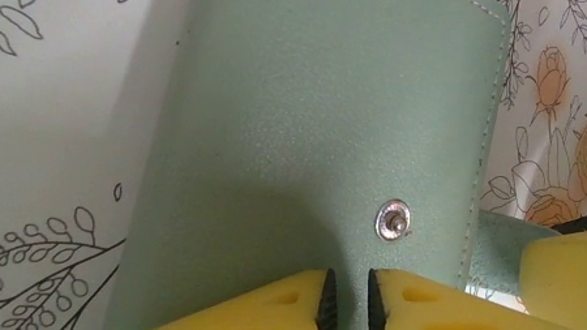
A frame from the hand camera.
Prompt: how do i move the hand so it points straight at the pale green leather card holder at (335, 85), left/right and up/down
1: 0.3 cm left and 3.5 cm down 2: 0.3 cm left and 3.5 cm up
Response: 2

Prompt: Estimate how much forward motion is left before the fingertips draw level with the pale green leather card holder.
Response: 1.5 cm

